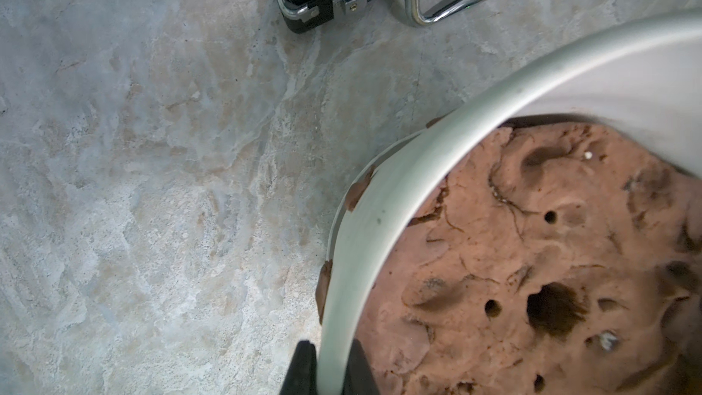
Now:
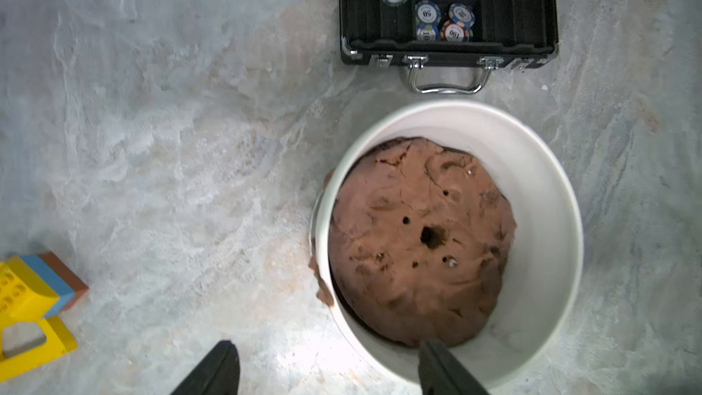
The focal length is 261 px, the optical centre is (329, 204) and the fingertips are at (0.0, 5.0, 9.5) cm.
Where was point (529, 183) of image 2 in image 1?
out of view
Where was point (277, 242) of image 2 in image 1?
[296, 325]
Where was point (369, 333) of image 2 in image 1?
out of view
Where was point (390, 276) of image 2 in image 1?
out of view
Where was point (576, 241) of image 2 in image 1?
out of view
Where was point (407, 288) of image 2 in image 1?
out of view
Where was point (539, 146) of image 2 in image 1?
out of view
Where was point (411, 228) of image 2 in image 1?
[507, 320]
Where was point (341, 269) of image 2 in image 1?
out of view
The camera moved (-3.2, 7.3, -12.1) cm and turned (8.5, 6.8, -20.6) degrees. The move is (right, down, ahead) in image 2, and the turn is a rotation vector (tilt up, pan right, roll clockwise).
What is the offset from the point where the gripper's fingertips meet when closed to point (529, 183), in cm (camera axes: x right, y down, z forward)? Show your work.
In image 1: out of view, so can't triangulate
Depth ≈ 22.7 cm
Right of the camera ≈ 17.5 cm
Down from the camera ≈ -1.7 cm
From the fingertips = (right, down, depth) − fingertips = (17.5, -1.7, 22.7) − (0.0, 5.0, 9.5) = (17.5, -6.7, 13.2) cm
Would the fingertips close on that exact spot? no
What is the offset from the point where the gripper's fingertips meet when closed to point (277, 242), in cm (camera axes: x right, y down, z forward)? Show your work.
In image 1: (296, 325)
Lens distortion: small
Corrected for the turn = (296, 325) rotated by (-8.5, -6.8, 20.6) degrees = (207, 352)
Shift in y = 352 − 242 = 110 px
Pixels from centre = 352 − 204 = 148 px
Depth = (focal length × move down − pixels from centre × move ahead) / shift = (261 × 7.3 − 148 × (-12.1)) / 110 = (1905.3 − (-1790.8)) / 110 = 3696.1 / 110 = 33.6 cm
Right of the camera ≈ -6.7 cm
Down from the camera ≈ 4.7 cm
From the fingertips = (right, down, depth) − fingertips = (-6.7, 4.7, 33.6) − (0.0, 5.0, 9.5) = (-6.7, -0.3, 24.1) cm
Would the fingertips close on that exact spot? no
